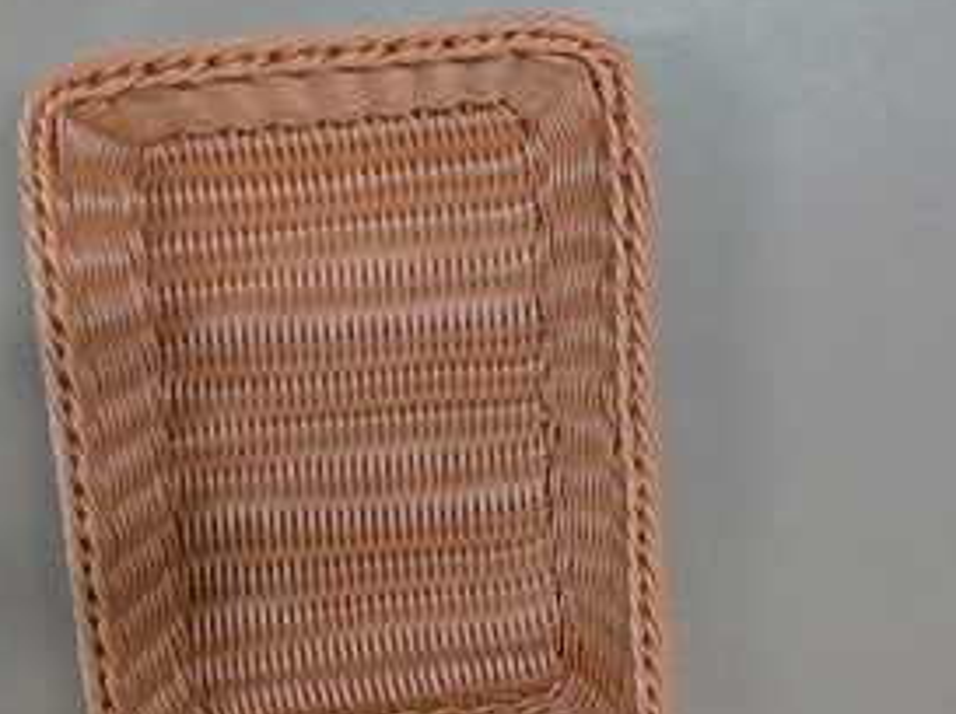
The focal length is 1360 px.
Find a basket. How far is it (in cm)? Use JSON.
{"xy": [344, 267], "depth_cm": 59.0}
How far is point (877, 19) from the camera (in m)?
0.578
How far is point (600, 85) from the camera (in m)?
0.524
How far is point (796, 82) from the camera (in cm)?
58.3
